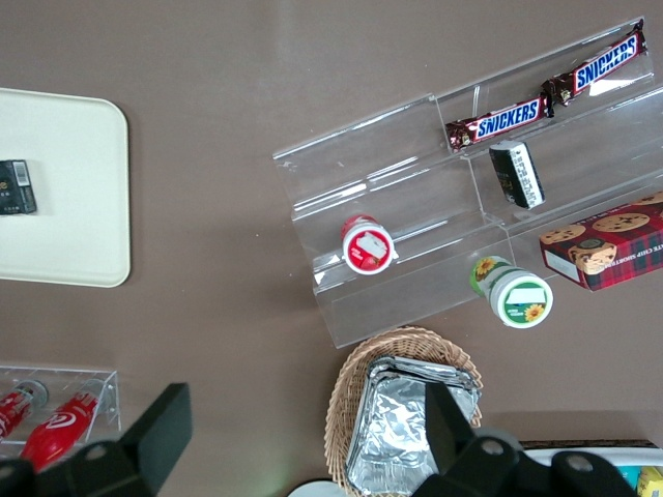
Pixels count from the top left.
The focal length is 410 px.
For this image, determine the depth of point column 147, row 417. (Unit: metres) 0.12
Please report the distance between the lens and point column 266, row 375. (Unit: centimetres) 64
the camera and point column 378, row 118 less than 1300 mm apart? yes
